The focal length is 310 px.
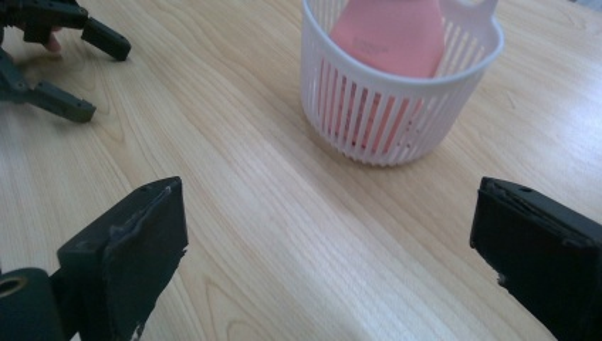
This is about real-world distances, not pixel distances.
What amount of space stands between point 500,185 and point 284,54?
0.27 metres

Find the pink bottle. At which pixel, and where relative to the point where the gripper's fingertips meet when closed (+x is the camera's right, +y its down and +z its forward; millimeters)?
(391, 33), offset (40, -80, 53)

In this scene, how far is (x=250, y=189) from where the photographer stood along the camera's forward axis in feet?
0.74

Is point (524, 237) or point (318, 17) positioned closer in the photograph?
point (524, 237)

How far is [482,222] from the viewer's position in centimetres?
8.5

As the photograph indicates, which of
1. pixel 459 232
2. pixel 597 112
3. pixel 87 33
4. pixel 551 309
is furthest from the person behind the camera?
pixel 87 33

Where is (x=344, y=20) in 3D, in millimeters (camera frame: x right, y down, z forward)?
(26, -87, 180)

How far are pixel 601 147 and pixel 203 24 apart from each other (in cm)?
39.1

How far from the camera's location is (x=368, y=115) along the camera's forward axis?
182mm

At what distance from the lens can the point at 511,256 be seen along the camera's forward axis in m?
0.08

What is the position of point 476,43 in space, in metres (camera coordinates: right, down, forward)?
(0.107, -0.077, 0.186)

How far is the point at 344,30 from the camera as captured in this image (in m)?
0.18

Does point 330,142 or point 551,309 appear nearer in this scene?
point 551,309

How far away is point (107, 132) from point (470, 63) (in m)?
0.28

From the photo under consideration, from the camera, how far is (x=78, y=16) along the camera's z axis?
276 mm

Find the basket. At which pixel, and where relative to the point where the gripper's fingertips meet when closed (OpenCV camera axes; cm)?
(396,91), offset (4.0, -4.7, 4.5)

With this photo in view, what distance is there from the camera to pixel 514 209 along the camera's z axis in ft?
0.24

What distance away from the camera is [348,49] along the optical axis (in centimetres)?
18.0
